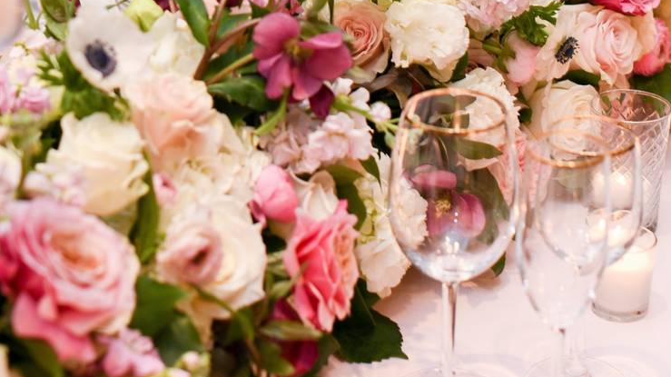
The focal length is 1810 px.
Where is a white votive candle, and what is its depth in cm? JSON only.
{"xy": [628, 282], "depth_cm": 119.5}
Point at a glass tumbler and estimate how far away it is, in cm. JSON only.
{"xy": [648, 134], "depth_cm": 128.6}
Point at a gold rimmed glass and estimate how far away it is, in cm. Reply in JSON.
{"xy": [455, 211], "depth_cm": 106.9}
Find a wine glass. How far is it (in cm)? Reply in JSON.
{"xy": [562, 264], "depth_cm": 101.6}
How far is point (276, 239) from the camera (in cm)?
110.0
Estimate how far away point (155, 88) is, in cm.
103.5
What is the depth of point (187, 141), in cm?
106.5
